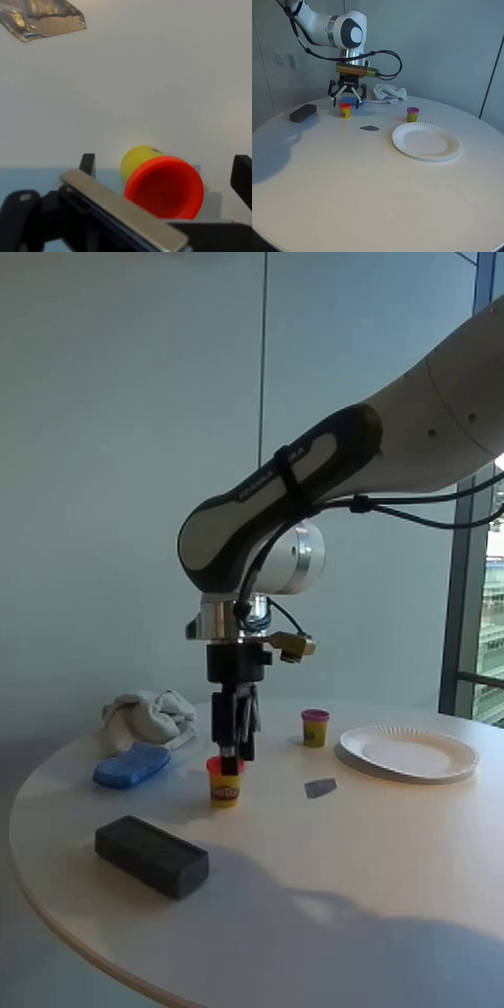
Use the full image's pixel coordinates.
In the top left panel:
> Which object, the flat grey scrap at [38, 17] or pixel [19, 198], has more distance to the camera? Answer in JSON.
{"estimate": "flat grey scrap at [38, 17]"}
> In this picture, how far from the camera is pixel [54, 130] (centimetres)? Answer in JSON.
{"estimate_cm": 18.8}
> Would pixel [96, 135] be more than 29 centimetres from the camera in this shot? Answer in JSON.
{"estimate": false}
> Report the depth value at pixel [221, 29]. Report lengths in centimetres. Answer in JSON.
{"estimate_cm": 19.5}
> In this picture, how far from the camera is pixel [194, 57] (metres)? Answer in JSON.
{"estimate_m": 0.195}
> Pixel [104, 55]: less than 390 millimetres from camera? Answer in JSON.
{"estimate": true}
